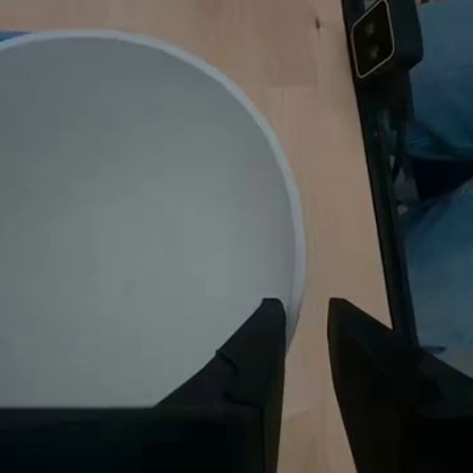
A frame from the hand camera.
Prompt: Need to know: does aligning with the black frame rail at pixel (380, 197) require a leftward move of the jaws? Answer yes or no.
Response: No.

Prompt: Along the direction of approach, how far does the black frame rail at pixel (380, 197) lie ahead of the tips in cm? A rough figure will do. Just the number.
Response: 22

